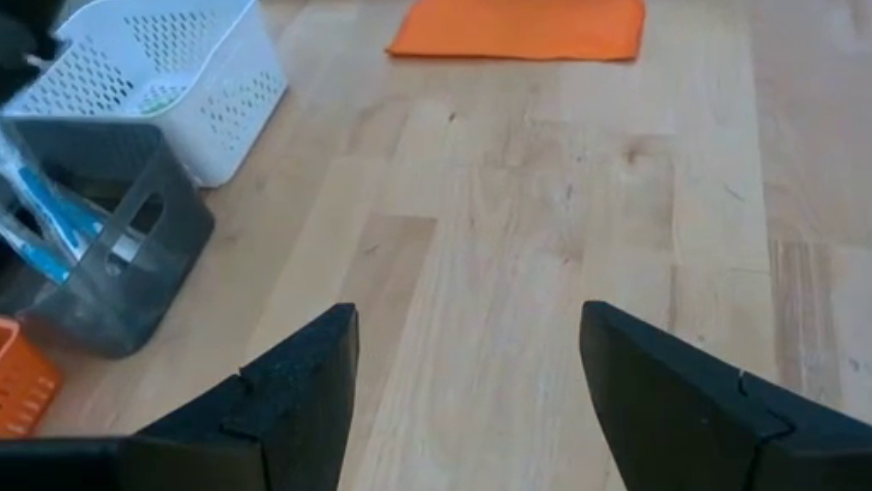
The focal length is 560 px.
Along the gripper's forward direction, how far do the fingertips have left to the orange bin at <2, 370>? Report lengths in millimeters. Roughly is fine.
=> 165
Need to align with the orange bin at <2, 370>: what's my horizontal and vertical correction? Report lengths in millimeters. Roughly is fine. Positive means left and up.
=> (+244, -128)
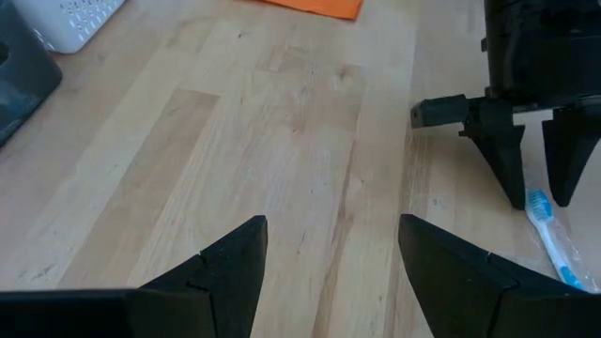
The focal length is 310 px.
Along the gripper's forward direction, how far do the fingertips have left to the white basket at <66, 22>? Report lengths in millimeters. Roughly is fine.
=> 240
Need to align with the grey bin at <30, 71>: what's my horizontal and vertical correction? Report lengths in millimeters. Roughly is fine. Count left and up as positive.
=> (+260, +48)
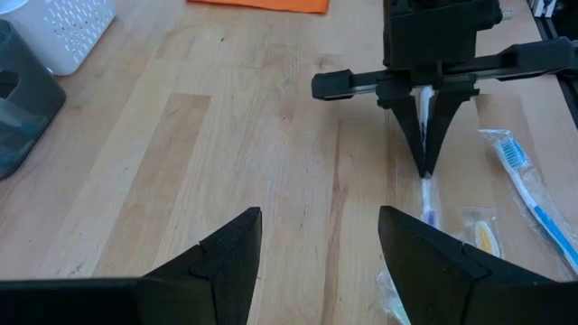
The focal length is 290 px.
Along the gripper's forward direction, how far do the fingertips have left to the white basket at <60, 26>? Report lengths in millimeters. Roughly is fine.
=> 246
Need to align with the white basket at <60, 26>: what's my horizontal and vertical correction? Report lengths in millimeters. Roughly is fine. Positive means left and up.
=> (+259, +90)
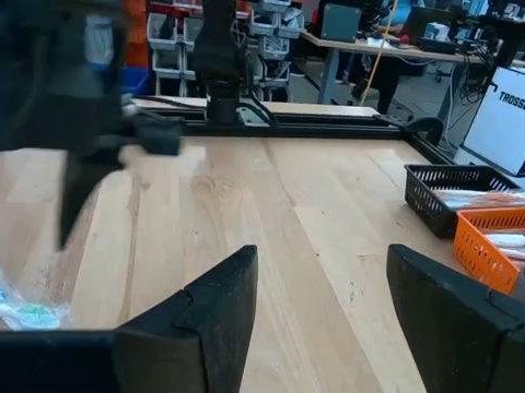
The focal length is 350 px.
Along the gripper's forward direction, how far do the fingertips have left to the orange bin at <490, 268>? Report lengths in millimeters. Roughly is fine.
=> 218
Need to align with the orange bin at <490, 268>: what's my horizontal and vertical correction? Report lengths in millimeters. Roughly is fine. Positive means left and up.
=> (-199, -140)
